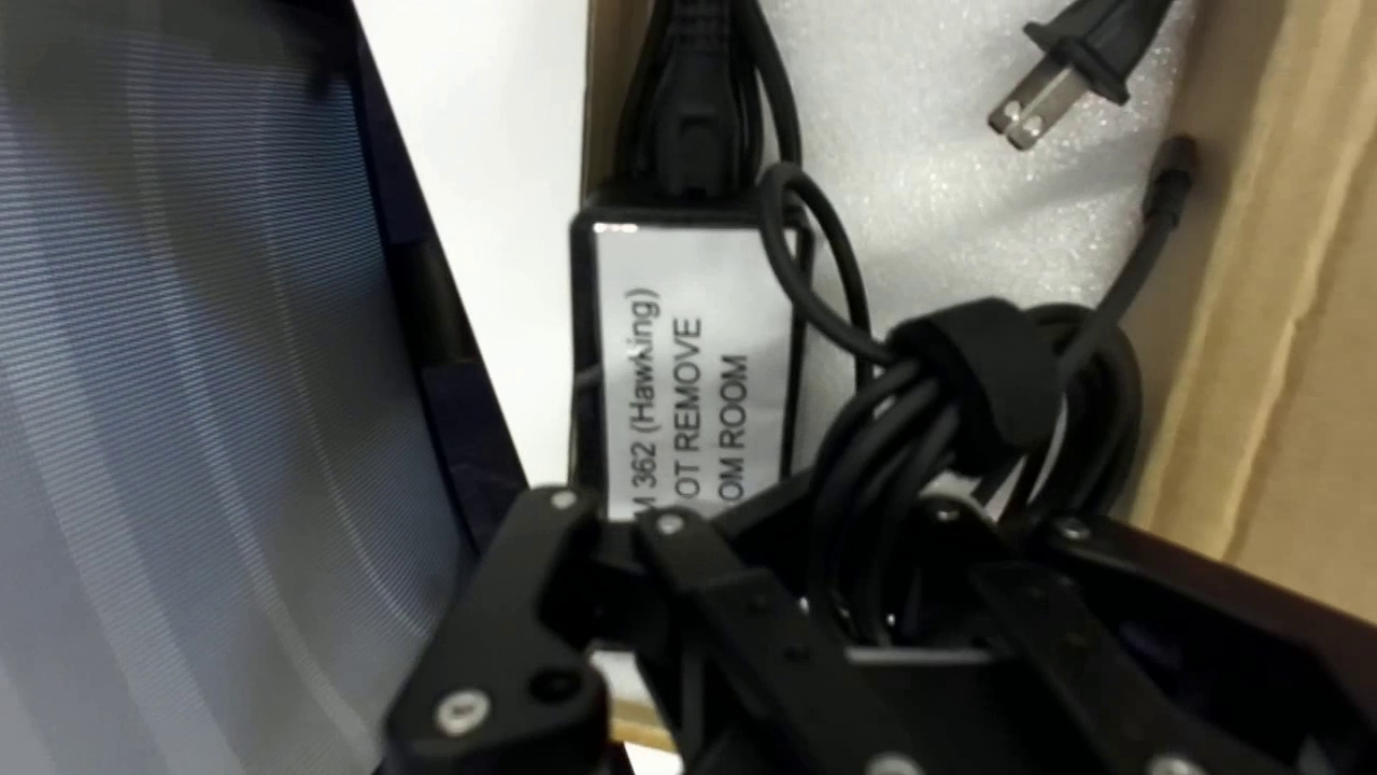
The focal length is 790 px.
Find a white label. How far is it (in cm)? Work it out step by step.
Location: (695, 310)
Endpoints: (603, 372), (788, 364)
Apparent size = sqrt((788 - 603)^2 + (372 - 364)^2) = 185 px
Actual size: about 3.7 cm
Depth = focal length * actual size / apparent size = 790 * 3.7 / 185 = 15.8 cm
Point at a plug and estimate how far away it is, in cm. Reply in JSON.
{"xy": [1092, 41], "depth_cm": 15.4}
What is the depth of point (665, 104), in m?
0.155
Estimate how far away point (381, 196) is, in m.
0.515
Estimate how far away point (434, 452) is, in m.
0.566
